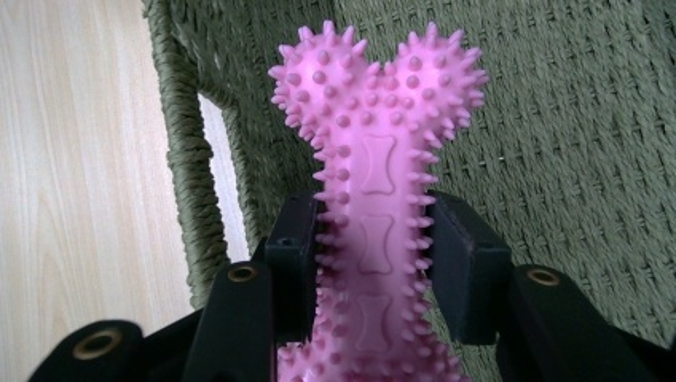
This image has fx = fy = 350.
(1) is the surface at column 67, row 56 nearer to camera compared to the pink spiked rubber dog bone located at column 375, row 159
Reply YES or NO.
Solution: NO
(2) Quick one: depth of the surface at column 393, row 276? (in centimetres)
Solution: roughly 7.5 centimetres
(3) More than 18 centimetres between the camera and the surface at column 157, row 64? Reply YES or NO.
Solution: NO
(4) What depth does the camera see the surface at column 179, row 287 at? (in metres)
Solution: roughly 0.226 metres
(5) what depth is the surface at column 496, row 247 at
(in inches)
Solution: roughly 2.6 inches
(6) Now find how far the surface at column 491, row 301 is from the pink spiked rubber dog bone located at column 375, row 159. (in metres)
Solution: roughly 0.037 metres
